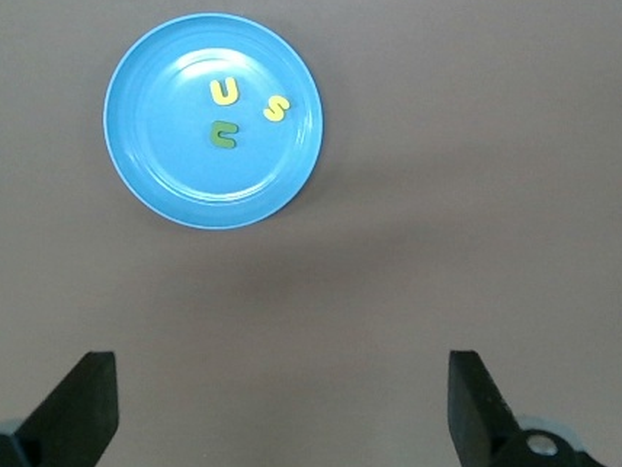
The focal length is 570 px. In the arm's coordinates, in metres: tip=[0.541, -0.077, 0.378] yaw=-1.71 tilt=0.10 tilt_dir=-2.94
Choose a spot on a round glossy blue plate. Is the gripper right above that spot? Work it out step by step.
Round glossy blue plate: at (148, 146)
Going straight down, the gripper lands at: (295, 145)
Offset right in the image: about -0.137 m
Offset up in the image: about 0.002 m
Image right, in the arm's axes = (cos(yaw), sin(yaw)) = (cos(-1.71), sin(-1.71)) = (-0.139, -0.990)
Image up, in the arm's axes = (-sin(yaw), cos(yaw)) = (0.990, -0.139)
Move = offset right * image right + offset up * image up = -0.137 * (-0.139, -0.990) + 0.002 * (0.990, -0.139) = (0.021, 0.135) m
New position = tip + move = (0.541, -0.077) + (0.021, 0.135) = (0.562, 0.058) m
Length of the move = sqrt(0.021^2 + 0.135^2) = 0.137 m
Lined up (within 0.02 m)? 0.137 >= 0.02, so no
